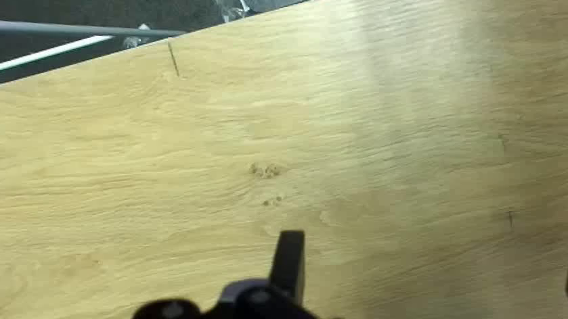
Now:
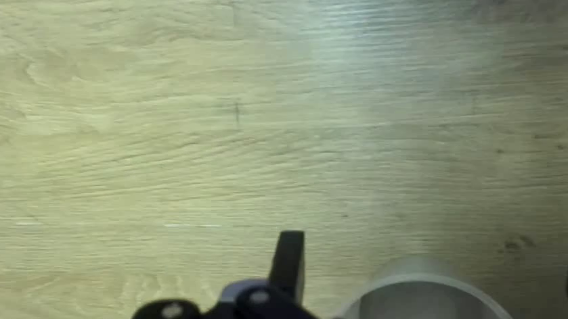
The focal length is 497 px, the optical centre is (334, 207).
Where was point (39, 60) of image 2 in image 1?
[330, 207]
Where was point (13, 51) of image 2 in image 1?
[306, 204]
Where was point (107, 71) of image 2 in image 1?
[393, 205]
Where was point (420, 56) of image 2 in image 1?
out of view
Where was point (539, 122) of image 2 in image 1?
out of view
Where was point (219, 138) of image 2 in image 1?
[496, 241]
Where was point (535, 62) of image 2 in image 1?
out of view
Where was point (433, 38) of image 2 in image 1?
out of view
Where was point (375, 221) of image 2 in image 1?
out of view
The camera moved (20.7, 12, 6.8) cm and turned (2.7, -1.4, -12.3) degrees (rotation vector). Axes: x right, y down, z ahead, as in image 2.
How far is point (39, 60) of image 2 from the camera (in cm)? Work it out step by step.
Same point in image 1: (330, 207)
Lens distortion: small
With the camera's turn undone = (330, 207) rotated by (-2.7, 1.4, 12.3) degrees = (340, 231)
Disparity in x = 340 − 39 = 301 px
Pixels from centre = 340 − 334 = 6 px
Depth = (focal length × move right − pixels from centre × move ahead) / disparity = (497 × 20.7 − 6 × 6.8) / 301 = (10287.9 − 40.8) / 301 = 10247.1 / 301 = 34.0 cm
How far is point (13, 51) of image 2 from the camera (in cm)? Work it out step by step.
Same point in image 1: (306, 204)
Lens distortion: small
With the camera's turn undone = (306, 204) rotated by (-2.7, 1.4, 12.3) degrees = (317, 223)
Disparity in x = 317 − 13 = 304 px
Pixels from centre = 317 − 334 = -17 px
Depth = (focal length × move right − pixels from centre × move ahead) / disparity = (497 × 20.7 − (-17) × 6.8) / 304 = (10287.9 − (-115.6)) / 304 = 10403.5 / 304 = 34.2 cm
